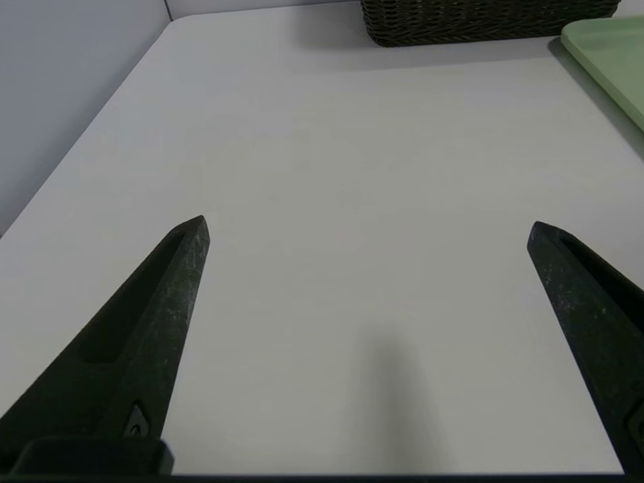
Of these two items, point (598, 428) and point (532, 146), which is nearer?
point (598, 428)

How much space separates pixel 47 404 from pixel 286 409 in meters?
0.122

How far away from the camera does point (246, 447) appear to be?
6.61 inches

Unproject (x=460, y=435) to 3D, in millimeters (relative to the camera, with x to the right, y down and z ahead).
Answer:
(53, 74, 162)

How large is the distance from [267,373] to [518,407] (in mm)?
104

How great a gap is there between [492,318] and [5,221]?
30.7cm

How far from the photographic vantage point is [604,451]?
15.2 centimetres

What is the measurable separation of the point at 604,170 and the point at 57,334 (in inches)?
12.74

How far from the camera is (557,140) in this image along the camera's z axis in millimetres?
289

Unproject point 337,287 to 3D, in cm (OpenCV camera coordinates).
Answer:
(0.8, 2.3, 21.9)

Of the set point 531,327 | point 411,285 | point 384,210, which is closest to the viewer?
point 531,327

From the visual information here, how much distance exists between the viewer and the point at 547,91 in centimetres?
33.6

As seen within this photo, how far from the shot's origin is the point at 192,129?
1.148 feet

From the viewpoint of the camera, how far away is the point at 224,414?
0.178 metres

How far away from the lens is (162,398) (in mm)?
88

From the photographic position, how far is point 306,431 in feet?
0.556

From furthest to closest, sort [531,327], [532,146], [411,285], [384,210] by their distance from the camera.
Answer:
[532,146] > [384,210] > [411,285] > [531,327]

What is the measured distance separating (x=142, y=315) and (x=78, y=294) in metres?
0.179

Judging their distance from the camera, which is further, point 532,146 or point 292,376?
point 532,146

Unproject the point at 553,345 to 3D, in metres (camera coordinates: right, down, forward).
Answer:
(0.101, 0.045, 0.184)

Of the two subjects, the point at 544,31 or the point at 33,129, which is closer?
the point at 33,129

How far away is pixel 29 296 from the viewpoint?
0.237 metres

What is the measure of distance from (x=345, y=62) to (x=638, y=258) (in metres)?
0.301
